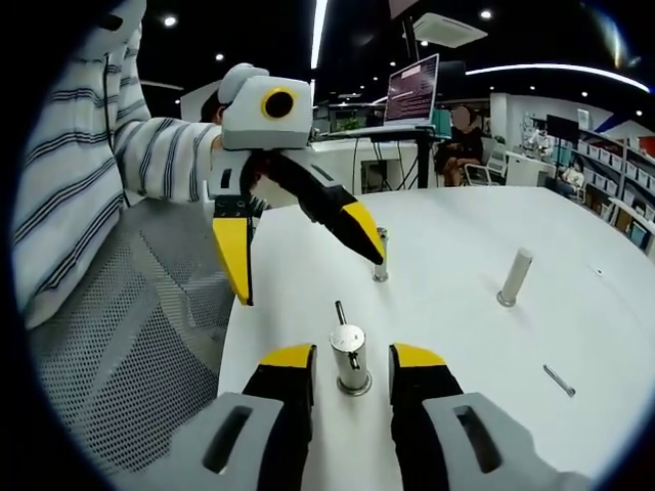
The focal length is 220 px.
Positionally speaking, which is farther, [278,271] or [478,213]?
[478,213]

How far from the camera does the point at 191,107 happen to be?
2.66 meters

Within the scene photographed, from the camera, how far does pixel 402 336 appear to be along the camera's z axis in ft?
0.59

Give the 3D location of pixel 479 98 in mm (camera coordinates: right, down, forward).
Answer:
(3810, -4203, 3983)

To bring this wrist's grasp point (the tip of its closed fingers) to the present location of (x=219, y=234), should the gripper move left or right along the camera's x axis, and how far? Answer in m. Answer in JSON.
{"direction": "left", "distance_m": 0.072}

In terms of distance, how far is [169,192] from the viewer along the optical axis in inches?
7.76

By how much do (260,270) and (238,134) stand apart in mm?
195

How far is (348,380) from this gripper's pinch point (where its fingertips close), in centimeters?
2.5

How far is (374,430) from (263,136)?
0.23 m

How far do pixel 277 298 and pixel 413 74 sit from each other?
29.43 inches

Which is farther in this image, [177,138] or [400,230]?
[400,230]

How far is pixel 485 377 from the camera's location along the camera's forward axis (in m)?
0.12

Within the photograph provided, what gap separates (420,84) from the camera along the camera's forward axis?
1.588ft

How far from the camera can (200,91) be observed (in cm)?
255.4

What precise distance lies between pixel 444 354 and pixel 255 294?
0.705 ft

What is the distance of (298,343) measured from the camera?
18.2 cm

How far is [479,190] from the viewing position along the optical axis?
0.54 m

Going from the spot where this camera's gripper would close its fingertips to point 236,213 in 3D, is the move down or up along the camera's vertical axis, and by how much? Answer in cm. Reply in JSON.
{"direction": "up", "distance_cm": 8.4}

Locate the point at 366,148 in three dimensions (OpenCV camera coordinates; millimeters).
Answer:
(218, -878, 1726)

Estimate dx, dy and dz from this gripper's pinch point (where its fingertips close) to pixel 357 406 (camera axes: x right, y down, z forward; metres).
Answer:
(0.007, 0.050, 0.001)

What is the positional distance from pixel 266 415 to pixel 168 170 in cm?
27.0

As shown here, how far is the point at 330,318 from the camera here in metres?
0.21

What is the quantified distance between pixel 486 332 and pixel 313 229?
1.021 ft

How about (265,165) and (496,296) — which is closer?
(265,165)

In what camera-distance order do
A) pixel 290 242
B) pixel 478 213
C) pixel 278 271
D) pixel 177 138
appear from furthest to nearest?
pixel 478 213, pixel 290 242, pixel 278 271, pixel 177 138

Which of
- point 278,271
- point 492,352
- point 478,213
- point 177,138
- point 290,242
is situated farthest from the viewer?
point 478,213

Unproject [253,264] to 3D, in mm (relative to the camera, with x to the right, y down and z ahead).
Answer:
(-130, 21, 301)
